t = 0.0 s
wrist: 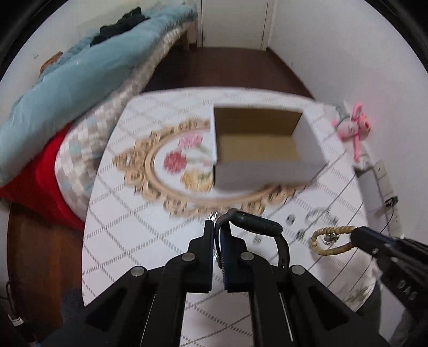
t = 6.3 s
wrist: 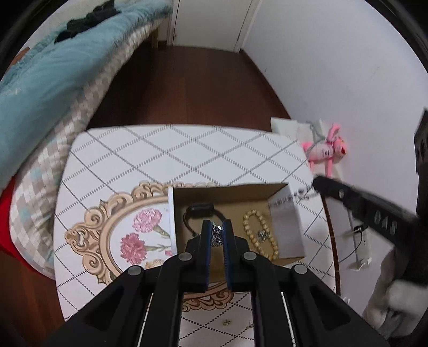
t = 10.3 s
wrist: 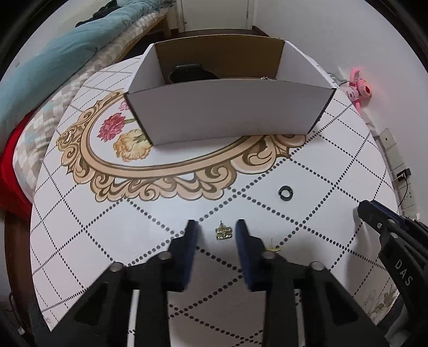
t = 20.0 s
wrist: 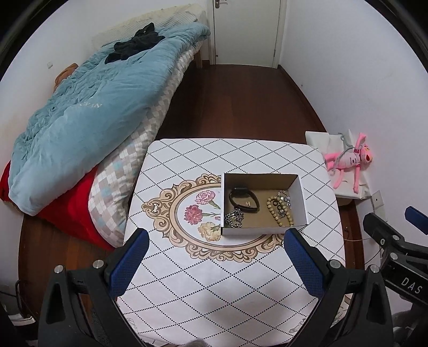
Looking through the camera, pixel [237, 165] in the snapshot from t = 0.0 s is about 212 mm away.
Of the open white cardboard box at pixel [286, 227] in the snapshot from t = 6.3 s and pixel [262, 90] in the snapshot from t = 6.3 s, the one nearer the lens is the open white cardboard box at pixel [286, 227] in the snapshot from t = 6.3 s.
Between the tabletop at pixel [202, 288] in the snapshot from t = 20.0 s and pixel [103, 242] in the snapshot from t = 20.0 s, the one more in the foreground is the tabletop at pixel [202, 288] in the snapshot from t = 20.0 s.
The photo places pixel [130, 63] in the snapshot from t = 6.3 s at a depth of 1114 mm.
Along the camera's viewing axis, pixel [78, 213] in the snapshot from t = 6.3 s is 204 mm out.
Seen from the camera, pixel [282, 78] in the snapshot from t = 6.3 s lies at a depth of 1043 mm.
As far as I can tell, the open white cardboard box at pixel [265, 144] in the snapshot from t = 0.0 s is 300 mm from the camera.
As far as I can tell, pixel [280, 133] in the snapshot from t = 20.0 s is 1117 mm from the camera.
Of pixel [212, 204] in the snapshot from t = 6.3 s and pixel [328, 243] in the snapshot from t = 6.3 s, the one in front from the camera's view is pixel [212, 204] in the snapshot from t = 6.3 s.
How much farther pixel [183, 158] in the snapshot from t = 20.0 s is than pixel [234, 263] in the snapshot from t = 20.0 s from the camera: 138 mm.
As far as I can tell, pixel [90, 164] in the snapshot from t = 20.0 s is 355 mm from the camera.
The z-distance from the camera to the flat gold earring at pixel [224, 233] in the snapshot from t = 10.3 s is 126 mm.
